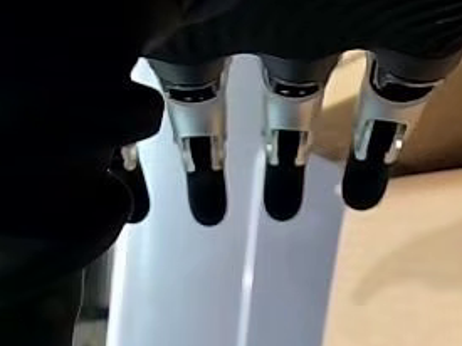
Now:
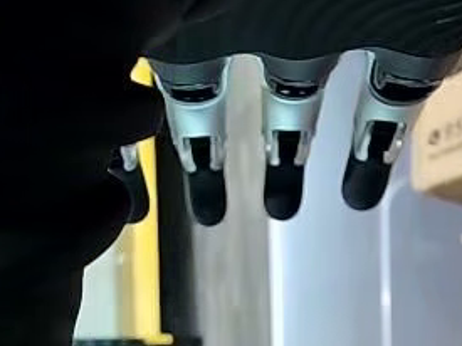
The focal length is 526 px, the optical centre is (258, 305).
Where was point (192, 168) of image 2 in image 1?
on the gripper
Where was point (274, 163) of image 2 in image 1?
on the gripper
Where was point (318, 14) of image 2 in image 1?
on the gripper
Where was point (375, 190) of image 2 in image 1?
on the gripper
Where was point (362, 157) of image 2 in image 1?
on the gripper
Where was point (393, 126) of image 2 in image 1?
on the gripper
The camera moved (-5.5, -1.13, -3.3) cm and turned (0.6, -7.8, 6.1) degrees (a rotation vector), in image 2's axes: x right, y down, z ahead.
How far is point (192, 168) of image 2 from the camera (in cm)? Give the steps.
Same point in image 1: it moves with the camera, so can't triangulate
Depth by eye ~ 16.2 cm
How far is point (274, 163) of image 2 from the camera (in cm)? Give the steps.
Same point in image 1: it moves with the camera, so can't triangulate
Depth by eye ~ 16.4 cm
